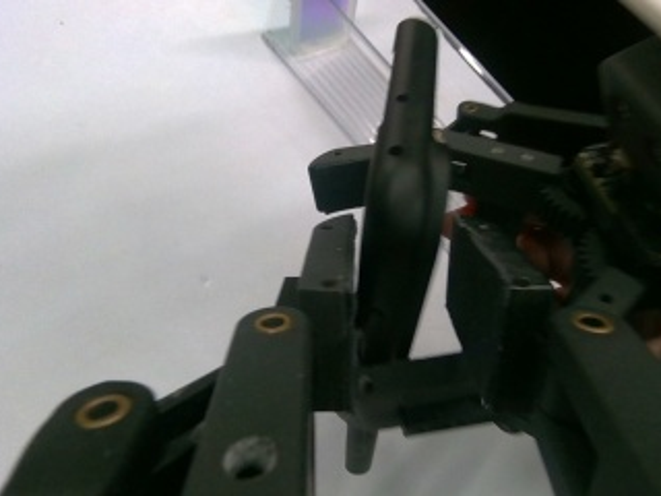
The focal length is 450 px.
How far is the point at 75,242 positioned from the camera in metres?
0.24

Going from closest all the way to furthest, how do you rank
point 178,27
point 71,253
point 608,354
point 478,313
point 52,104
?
point 608,354, point 478,313, point 71,253, point 52,104, point 178,27

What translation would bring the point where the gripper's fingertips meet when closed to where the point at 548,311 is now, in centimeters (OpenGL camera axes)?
(2.1, -0.9, 3.6)

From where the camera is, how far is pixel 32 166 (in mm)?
252

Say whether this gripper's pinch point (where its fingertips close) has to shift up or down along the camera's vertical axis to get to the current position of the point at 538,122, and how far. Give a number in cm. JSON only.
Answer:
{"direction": "up", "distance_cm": 5.0}

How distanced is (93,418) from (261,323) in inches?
1.03

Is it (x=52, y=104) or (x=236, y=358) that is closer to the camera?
(x=236, y=358)

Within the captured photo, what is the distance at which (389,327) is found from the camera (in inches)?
3.73

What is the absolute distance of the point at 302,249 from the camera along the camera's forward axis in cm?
29.6

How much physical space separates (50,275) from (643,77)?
26.0 centimetres

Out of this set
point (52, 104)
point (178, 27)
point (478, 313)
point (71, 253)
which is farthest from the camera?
point (178, 27)

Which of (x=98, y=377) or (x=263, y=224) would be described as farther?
(x=263, y=224)

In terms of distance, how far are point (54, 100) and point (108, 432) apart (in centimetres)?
28.2

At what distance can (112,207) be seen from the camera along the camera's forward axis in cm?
25.9

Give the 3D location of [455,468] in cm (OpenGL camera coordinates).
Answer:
(7.6, -13.3, -26.6)

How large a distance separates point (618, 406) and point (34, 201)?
0.27 m

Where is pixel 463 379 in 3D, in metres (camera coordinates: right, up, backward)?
(0.027, -0.027, -0.089)

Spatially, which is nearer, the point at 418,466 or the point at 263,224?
the point at 418,466

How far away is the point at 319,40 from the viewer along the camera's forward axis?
40.2 cm

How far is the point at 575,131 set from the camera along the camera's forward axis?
0.16 metres

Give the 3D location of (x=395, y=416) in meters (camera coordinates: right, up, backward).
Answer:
(0.015, -0.038, -0.100)

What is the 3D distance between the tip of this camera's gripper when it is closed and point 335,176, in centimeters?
6.5

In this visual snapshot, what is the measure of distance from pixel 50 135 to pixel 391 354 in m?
0.26

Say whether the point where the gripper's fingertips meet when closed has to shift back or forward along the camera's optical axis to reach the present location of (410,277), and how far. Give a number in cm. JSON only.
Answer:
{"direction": "back", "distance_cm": 2.3}

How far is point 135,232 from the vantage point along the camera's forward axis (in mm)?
258

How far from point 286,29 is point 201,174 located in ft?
0.58

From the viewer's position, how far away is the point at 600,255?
12.5cm
